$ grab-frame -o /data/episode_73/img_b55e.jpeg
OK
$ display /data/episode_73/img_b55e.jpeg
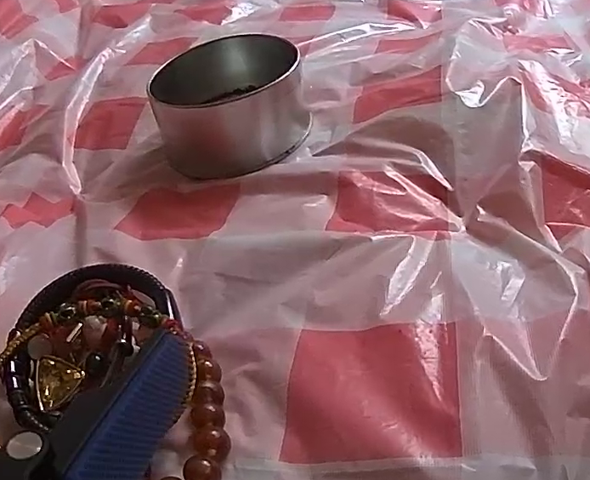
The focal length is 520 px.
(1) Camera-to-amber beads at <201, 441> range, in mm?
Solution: 158
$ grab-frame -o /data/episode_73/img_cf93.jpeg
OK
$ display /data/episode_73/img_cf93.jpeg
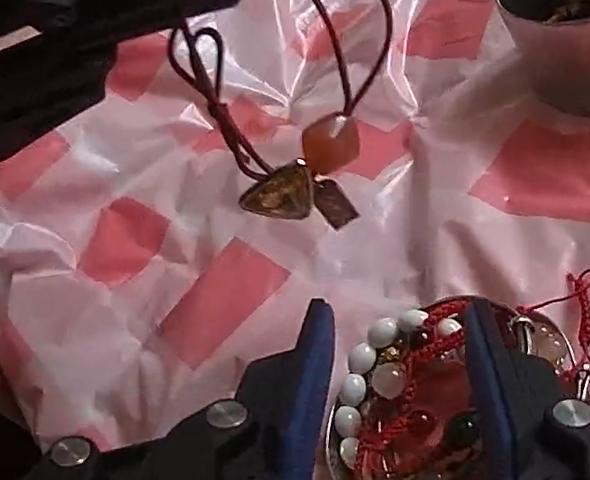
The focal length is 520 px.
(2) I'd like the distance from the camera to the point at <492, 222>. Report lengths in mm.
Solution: 170
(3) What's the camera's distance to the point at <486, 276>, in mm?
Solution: 160
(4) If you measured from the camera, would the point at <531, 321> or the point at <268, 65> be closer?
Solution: point at <531, 321>
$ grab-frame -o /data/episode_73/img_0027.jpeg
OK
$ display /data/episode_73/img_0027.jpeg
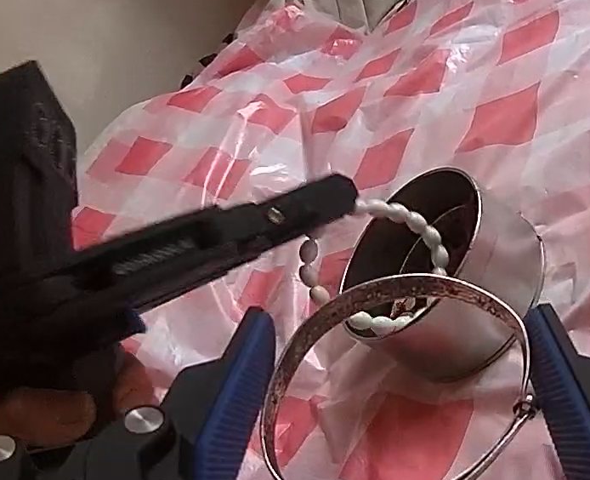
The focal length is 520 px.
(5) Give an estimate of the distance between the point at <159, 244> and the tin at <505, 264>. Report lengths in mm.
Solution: 143
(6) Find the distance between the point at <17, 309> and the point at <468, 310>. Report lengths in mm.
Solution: 171
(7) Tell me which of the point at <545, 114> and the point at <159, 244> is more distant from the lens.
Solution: point at <545, 114>
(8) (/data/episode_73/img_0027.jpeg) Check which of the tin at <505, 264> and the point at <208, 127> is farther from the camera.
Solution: point at <208, 127>
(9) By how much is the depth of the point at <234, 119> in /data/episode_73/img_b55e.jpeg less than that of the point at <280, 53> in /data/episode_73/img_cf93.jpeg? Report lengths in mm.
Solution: 77
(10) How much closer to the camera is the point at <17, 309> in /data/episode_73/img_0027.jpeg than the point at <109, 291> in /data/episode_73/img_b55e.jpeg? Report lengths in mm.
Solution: 53
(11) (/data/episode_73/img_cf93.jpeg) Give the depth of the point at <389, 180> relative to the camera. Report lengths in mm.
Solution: 222
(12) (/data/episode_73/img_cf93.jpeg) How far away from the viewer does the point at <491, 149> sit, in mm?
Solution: 196
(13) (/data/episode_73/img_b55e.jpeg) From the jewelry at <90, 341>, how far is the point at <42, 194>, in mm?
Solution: 188
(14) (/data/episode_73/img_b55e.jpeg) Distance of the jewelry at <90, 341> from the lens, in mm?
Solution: 181
